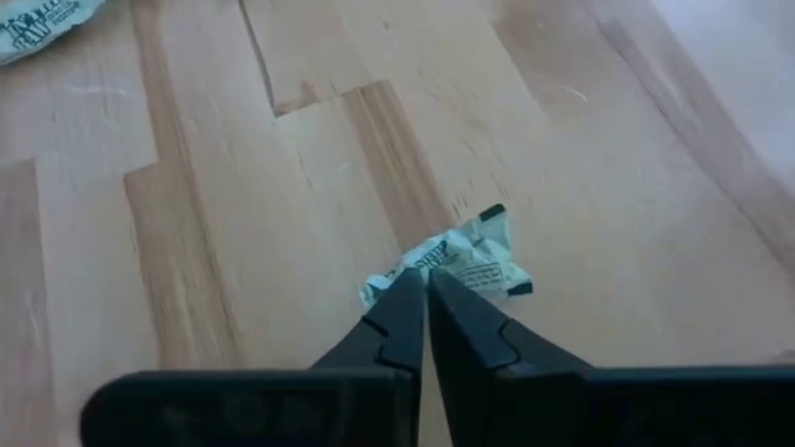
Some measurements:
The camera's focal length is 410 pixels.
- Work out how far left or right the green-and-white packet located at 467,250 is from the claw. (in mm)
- I'd say 11 mm right.
